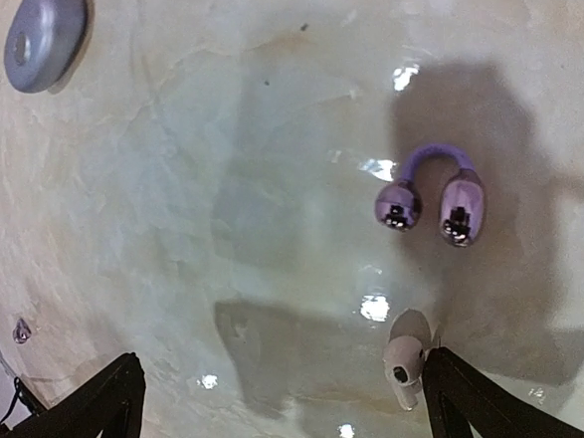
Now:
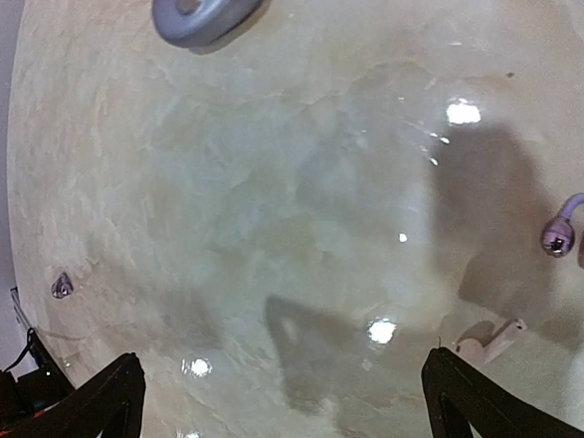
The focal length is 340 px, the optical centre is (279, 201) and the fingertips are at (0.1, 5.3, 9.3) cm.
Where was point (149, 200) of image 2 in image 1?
[52, 238]
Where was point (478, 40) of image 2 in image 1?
[264, 2]
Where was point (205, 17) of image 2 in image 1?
[38, 61]
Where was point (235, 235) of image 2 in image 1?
[113, 258]
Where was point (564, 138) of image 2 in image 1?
[386, 81]
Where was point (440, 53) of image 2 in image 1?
[228, 30]
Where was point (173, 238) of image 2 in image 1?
[76, 270]
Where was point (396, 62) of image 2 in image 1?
[190, 54]
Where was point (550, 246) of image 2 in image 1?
[389, 219]
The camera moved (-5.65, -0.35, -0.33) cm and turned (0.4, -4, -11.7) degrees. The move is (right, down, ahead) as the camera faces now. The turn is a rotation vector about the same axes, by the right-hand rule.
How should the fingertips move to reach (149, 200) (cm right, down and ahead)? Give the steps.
Match in image 1: (52, 238)
Lens distortion: too large to triangulate
Depth ~ 20.1 cm
Right of the camera ~ -8.1 cm
Down from the camera ~ 0.0 cm
Offset = (right, down, depth) - fingertips = (-8.1, 0.0, 20.1) - (0.1, 5.3, 9.3) = (-8.2, -5.3, 10.8) cm
Between the fingers? no
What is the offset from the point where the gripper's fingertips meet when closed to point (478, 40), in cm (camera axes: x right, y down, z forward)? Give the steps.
Match in image 1: (264, 2)
Lens distortion: too large to triangulate
Depth ~ 9.8 cm
Right of the camera ~ 7.1 cm
Down from the camera ~ -5.7 cm
Offset = (right, down, depth) - fingertips = (7.1, -5.7, 9.8) - (0.1, 5.3, 9.3) = (7.0, -11.0, 0.5) cm
Between the fingers? no
